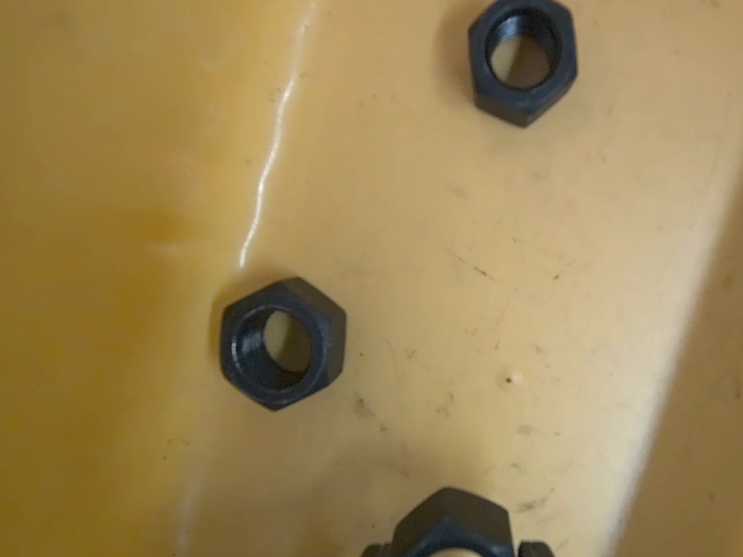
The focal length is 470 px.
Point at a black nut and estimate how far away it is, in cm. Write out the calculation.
Position in the image: (251, 370)
Opposite edges: (223, 373), (344, 312)
Size in the image = sqrt((344 - 223)**2 + (373 - 312)**2) = 136 px
Real size ~ 2.8 cm
Distance from the camera = focal length * real size / size in the image = 470 * 2.8 / 136 = 9.7 cm
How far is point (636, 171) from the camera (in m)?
0.104
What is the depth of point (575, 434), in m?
0.110
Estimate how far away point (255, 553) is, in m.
0.114
